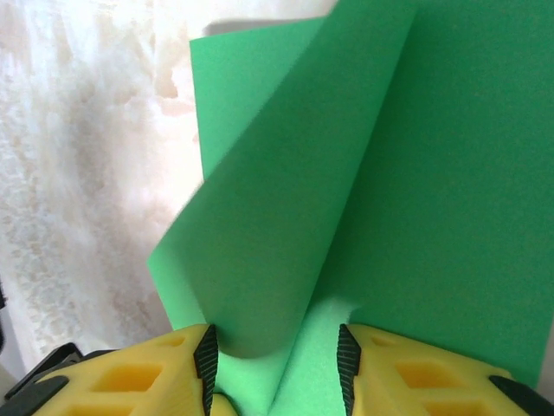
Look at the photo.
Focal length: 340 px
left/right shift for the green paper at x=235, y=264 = 11 mm to the left.
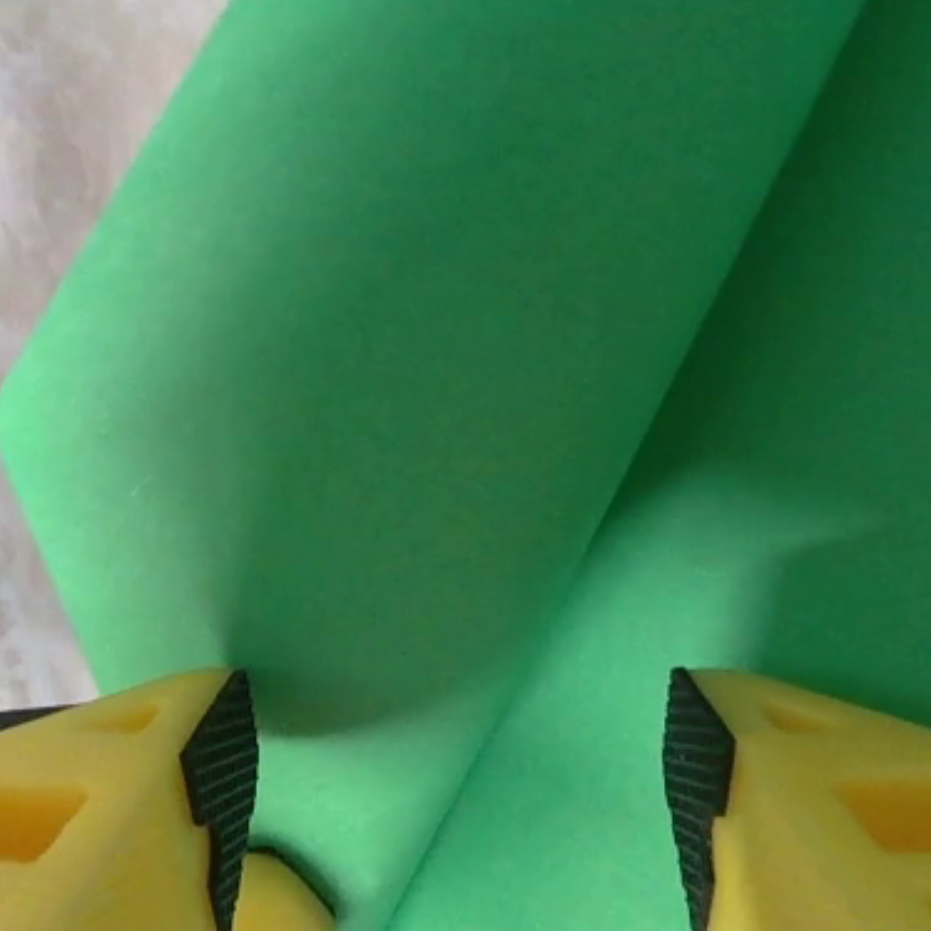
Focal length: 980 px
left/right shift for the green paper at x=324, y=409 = 11 mm to the left.
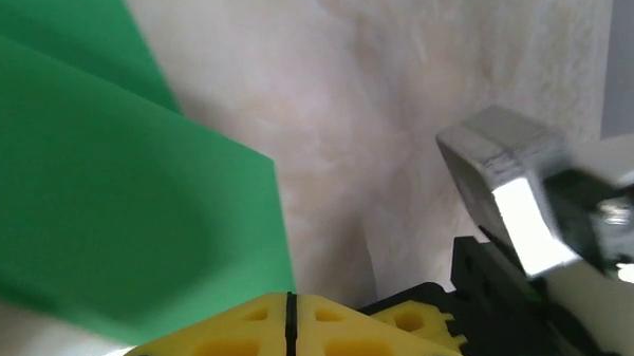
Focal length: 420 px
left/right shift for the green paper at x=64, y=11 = 50 mm to the left.
